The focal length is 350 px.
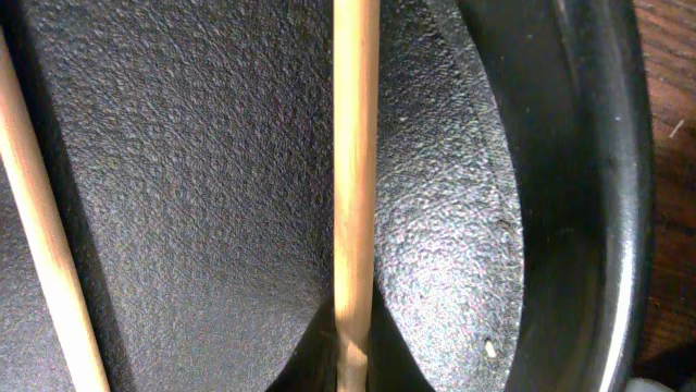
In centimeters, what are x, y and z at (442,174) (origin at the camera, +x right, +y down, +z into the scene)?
(2.2, -0.5, 8.1)

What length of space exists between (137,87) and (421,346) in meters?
0.098

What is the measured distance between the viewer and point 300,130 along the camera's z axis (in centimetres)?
7.9

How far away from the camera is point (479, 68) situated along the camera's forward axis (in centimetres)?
7.2

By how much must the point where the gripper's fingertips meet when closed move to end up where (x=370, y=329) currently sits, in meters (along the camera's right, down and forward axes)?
(0.006, -0.004, -0.015)

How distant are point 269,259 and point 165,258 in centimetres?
2.7

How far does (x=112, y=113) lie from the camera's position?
7.8 cm

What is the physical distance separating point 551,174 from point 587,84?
0.79 inches

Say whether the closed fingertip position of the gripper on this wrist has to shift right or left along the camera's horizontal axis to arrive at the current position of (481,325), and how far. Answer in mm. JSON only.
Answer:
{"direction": "right", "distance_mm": 38}

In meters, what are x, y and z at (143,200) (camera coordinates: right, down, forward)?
(-0.050, 0.001, 0.086)

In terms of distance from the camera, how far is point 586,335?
0.086 metres

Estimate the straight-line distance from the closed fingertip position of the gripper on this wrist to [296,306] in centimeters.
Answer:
1.4

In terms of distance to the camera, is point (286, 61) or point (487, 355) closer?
point (286, 61)

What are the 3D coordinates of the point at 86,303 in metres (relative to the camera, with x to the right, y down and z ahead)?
(-0.072, 0.030, 0.098)

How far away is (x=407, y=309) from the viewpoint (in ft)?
0.316

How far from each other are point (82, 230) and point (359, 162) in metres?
0.074

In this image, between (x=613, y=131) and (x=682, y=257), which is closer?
(x=613, y=131)

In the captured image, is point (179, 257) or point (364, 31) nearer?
point (364, 31)

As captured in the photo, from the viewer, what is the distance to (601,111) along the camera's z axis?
63mm

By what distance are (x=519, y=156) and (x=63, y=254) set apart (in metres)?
0.114

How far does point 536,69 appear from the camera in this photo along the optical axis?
0.217 ft

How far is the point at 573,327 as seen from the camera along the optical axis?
3.43 inches

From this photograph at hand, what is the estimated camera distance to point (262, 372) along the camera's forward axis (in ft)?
0.347
